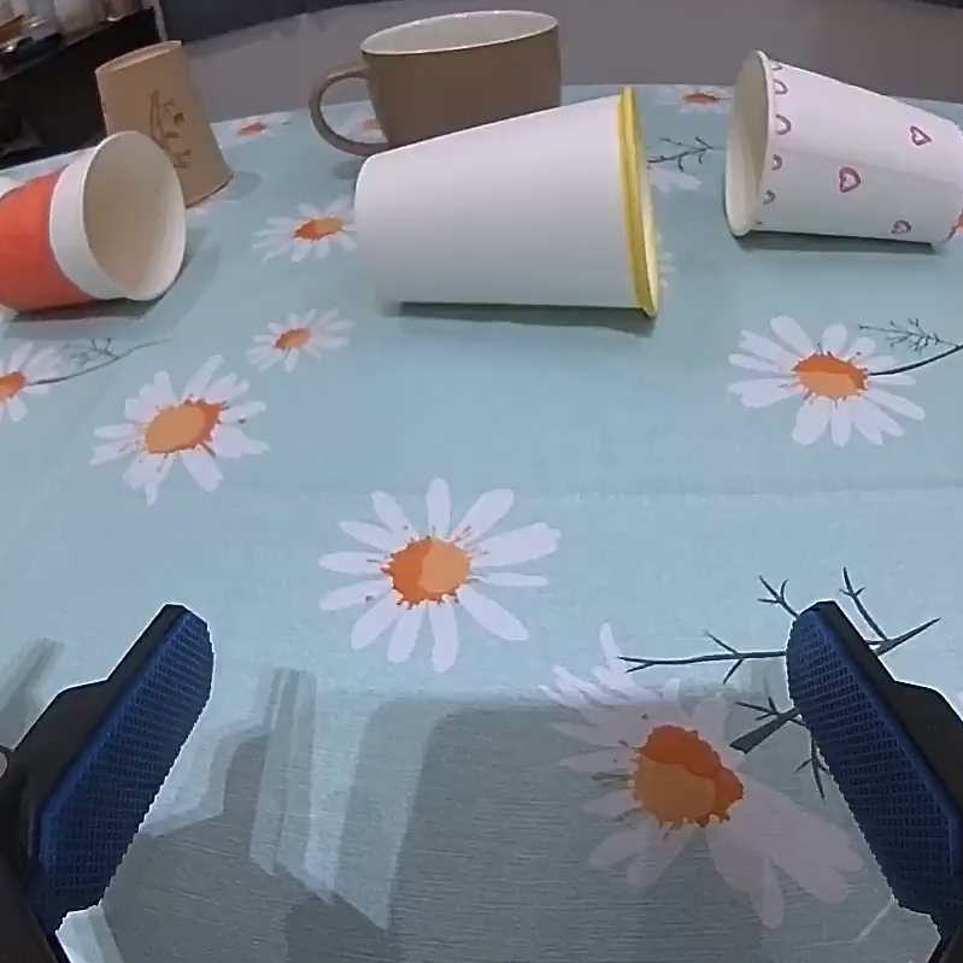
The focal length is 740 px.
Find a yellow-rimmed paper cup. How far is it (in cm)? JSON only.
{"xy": [528, 211], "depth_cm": 20.9}
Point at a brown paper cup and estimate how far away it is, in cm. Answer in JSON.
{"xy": [146, 90], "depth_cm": 33.2}
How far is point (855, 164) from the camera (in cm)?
23.0
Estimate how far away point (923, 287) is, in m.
0.241
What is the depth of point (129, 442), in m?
0.217
